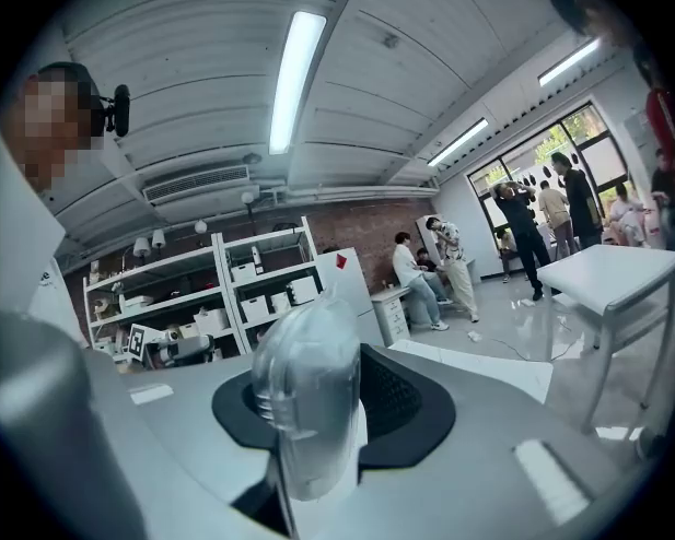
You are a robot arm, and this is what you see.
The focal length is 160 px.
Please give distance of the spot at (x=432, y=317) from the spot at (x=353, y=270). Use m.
1.4 m.
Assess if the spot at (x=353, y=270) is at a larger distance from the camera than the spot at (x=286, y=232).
Yes.
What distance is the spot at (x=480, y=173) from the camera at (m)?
2.8 m.
